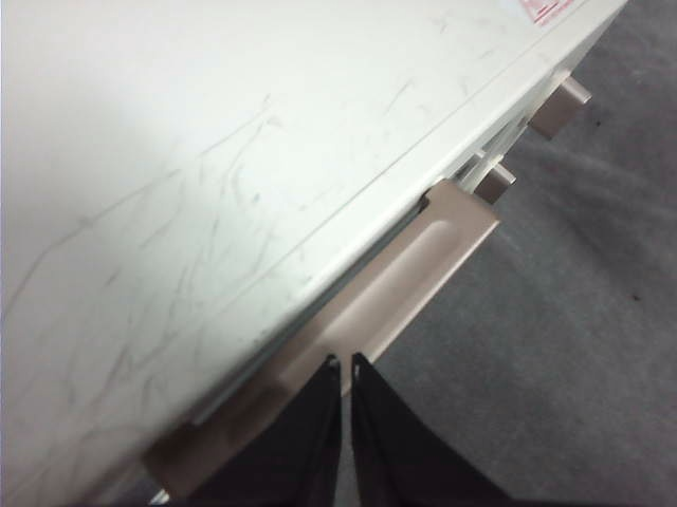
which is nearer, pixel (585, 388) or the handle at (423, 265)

the handle at (423, 265)

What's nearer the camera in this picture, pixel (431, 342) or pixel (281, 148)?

pixel (281, 148)

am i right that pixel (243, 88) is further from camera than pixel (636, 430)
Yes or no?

no

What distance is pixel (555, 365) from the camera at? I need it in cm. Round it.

37cm

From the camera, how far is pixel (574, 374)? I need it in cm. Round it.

37cm

